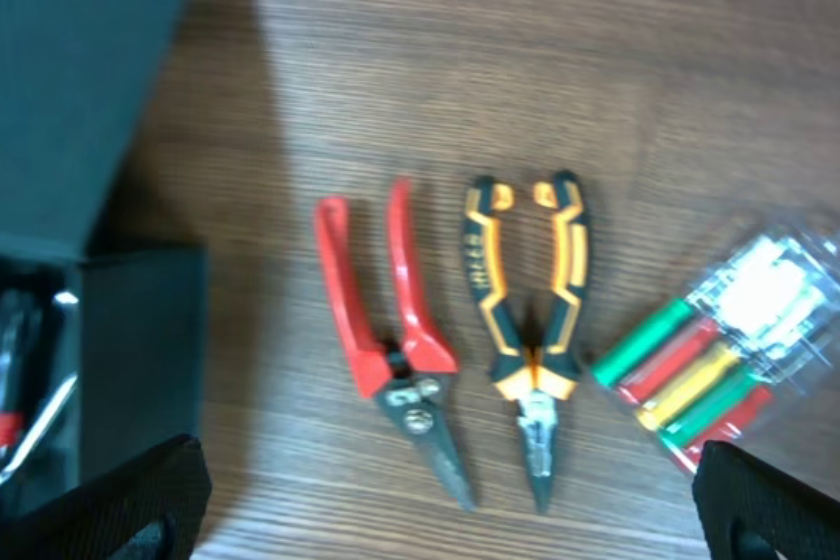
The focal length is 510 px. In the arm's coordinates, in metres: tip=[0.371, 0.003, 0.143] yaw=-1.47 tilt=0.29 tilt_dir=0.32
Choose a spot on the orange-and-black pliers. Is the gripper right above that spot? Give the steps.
Orange-and-black pliers: at (403, 372)
Spot straight below the gripper: (473, 312)
Gap right in the image ≈ -0.034 m
Gap up in the image ≈ -0.033 m
Image right, in the arm's axes = (cos(yaw), sin(yaw)) = (cos(-1.47), sin(-1.47)) = (0.101, -0.995)
Image up, in the arm's axes = (-sin(yaw), cos(yaw)) = (0.995, 0.101)
Move = gap right × image right + gap up × image up = -0.034 × (0.101, -0.995) + (-0.033) × (0.995, 0.101) = (-0.036, 0.030) m
Target = tip + move = (0.371, 0.003) + (-0.036, 0.030) = (0.335, 0.033) m
Length of the move = √((-0.036)² + 0.030²) = 0.047 m
Lined up (within 0.02 m)? 0.047 ≥ 0.02, so no
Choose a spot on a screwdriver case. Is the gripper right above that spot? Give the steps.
Screwdriver case: at (731, 352)
Spot straight below the gripper: (473, 312)
Gap right in the image ≈ 0.118 m
Gap up in the image ≈ -0.017 m
Image right, in the arm's axes = (cos(yaw), sin(yaw)) = (cos(-1.47), sin(-1.47)) = (0.101, -0.995)
Image up, in the arm's axes = (-sin(yaw), cos(yaw)) = (0.995, 0.101)
Move = gap right × image right + gap up × image up = 0.118 × (0.101, -0.995) + (-0.017) × (0.995, 0.101) = (-0.005, -0.119) m
Target = tip + move = (0.371, 0.003) + (-0.005, -0.119) = (0.366, -0.116) m
Length of the move = √((-0.005)² + (-0.119)²) = 0.119 m
Lined up (within 0.02 m)? 0.119 ≥ 0.02, so no
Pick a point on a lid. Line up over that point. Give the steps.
Lid: at (61, 56)
Spot straight below the gripper: (473, 312)
Gap right in the image ≈ -0.168 m
Gap up in the image ≈ 0.107 m
Image right, in the arm's axes = (cos(yaw), sin(yaw)) = (cos(-1.47), sin(-1.47)) = (0.101, -0.995)
Image up, in the arm's axes = (-sin(yaw), cos(yaw)) = (0.995, 0.101)
Move = gap right × image right + gap up × image up = -0.168 × (0.101, -0.995) + 0.107 × (0.995, 0.101) = (0.089, 0.178) m
Target = tip + move = (0.371, 0.003) + (0.089, 0.178) = (0.460, 0.181) m
Length of the move = √(0.089² + 0.178²) = 0.199 m
Lined up before the move (within 0.02 m)? 0.199 ≥ 0.02, so no
